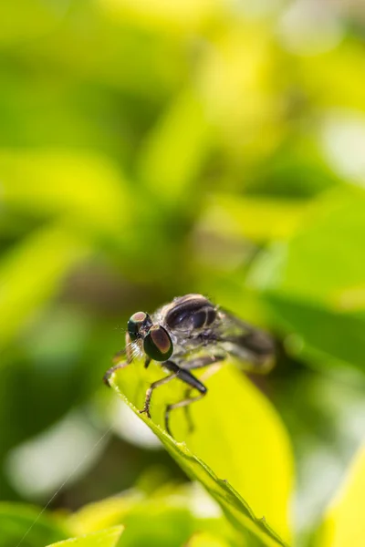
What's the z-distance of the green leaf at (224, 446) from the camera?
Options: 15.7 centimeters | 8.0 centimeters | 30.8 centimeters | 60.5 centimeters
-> 8.0 centimeters
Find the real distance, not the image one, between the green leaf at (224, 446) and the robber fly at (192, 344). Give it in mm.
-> 17 millimeters
